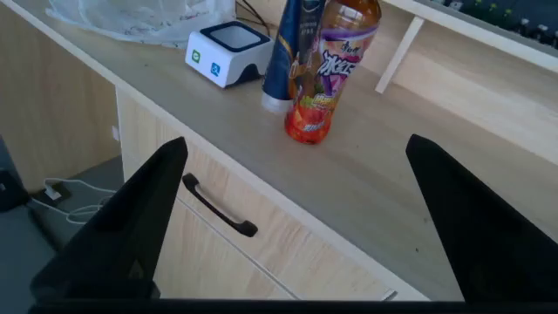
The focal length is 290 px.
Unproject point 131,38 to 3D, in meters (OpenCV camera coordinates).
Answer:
(-0.242, -0.196, 0.476)

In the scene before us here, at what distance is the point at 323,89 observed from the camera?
1.117 ft

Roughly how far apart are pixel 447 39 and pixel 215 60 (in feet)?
1.506

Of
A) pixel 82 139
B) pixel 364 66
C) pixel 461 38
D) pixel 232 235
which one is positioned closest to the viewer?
pixel 232 235

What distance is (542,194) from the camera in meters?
0.473

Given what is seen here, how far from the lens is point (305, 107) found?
36.6 centimetres

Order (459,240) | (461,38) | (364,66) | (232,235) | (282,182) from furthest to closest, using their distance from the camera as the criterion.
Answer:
(364,66) > (461,38) > (232,235) > (282,182) > (459,240)

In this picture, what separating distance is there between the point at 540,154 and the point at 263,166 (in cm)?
56.8

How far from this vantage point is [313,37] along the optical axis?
14.04 inches

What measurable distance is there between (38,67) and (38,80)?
0.049m

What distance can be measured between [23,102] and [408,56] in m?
1.253

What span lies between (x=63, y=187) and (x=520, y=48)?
5.400 ft

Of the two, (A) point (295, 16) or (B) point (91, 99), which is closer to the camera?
(A) point (295, 16)

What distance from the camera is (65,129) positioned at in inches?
46.95

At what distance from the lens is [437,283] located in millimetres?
296

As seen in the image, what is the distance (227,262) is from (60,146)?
44.66 inches

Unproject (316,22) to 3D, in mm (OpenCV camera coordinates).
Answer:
(46, -160, 342)

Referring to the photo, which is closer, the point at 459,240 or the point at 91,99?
the point at 459,240

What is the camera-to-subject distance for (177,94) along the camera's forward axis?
16.57 inches

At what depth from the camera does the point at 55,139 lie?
1.182 metres

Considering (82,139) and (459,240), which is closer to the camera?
(459,240)

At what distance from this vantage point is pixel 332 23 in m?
0.298

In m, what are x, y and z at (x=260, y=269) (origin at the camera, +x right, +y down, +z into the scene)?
(-0.026, 0.167, 0.430)
